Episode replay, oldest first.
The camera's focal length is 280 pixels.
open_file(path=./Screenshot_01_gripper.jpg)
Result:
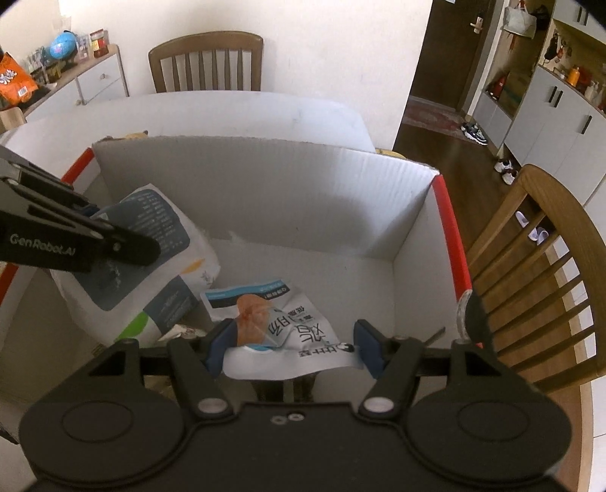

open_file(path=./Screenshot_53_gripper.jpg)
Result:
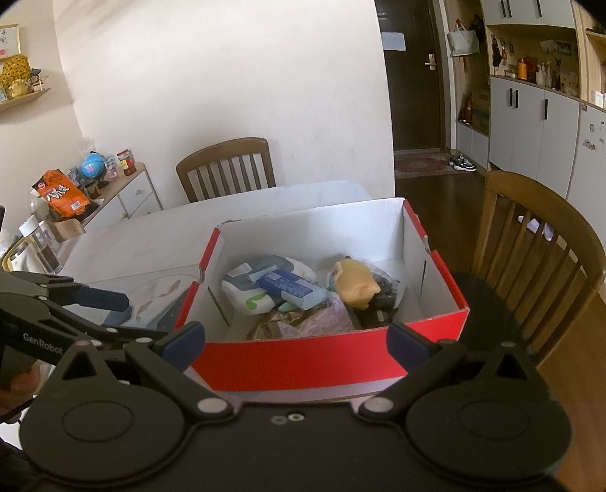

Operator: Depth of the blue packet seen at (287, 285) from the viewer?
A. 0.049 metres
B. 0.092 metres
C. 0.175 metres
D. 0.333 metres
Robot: D
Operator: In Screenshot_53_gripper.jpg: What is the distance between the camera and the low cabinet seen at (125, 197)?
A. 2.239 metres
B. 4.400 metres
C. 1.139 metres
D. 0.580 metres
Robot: C
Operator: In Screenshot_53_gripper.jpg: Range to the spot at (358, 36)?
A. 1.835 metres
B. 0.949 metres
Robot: B
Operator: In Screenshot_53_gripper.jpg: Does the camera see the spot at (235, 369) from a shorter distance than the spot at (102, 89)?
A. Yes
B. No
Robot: A
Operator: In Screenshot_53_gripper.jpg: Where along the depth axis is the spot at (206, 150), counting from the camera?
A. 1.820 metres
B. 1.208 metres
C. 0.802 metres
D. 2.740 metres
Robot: B
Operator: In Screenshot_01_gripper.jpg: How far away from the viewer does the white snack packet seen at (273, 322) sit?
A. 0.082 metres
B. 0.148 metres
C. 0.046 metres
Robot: B
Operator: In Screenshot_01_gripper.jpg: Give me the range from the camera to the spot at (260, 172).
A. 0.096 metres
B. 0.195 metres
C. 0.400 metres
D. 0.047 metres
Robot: B
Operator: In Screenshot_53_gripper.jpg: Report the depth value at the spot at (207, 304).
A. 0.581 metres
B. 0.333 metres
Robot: B
